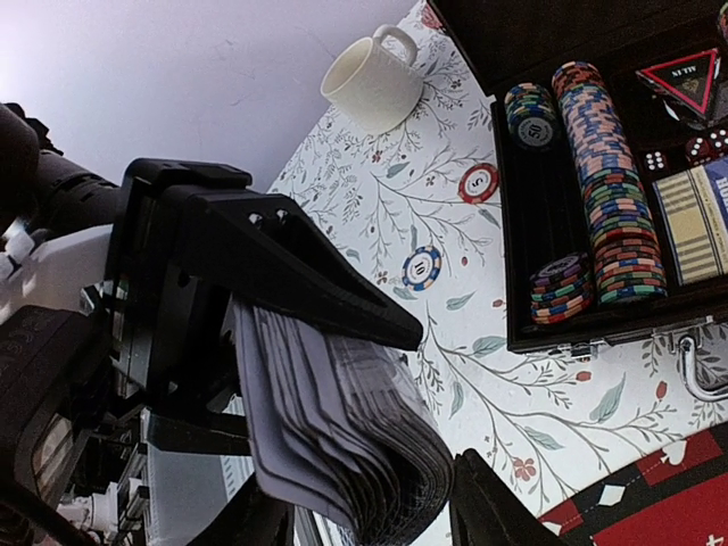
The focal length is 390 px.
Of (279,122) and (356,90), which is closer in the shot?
(356,90)

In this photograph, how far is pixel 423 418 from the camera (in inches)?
3.40

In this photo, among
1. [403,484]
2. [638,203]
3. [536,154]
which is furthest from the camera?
[536,154]

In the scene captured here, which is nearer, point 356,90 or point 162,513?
point 356,90

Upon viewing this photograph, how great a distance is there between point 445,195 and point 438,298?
0.098 meters

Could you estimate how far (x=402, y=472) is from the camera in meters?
0.081

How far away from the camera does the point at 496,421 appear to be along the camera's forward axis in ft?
0.752

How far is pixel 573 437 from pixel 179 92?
0.710 meters

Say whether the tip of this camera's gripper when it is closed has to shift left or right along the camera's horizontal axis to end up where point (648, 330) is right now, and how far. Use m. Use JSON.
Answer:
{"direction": "right", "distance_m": 0.140}

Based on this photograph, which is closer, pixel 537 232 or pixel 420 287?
pixel 537 232

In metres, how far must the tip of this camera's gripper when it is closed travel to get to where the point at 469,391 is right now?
0.177

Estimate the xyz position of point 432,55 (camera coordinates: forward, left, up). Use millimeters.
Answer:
(445, -87, 279)

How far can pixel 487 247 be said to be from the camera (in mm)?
286

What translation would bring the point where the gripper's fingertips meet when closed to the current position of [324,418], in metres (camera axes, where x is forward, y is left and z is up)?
(-0.010, 0.011, 0.019)

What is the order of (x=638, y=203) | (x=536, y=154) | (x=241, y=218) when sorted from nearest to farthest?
(x=241, y=218) → (x=638, y=203) → (x=536, y=154)

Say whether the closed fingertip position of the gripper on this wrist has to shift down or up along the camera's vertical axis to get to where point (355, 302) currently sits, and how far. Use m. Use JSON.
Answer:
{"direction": "up", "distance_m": 0.043}

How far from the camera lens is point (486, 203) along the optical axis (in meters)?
0.302

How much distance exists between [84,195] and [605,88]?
309 mm

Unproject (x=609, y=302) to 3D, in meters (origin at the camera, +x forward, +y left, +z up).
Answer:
(0.168, -0.122, -0.016)

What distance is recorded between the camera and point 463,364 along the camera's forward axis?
26.5cm

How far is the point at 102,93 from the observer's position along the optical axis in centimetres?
51.3

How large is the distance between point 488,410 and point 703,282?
0.155m

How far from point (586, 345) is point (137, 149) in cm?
72.4

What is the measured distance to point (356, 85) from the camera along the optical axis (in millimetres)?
389

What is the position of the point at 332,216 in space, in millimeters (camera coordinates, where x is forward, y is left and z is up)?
(470, 40, 66)

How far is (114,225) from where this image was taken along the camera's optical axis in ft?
0.343

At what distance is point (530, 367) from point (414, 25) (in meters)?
0.527
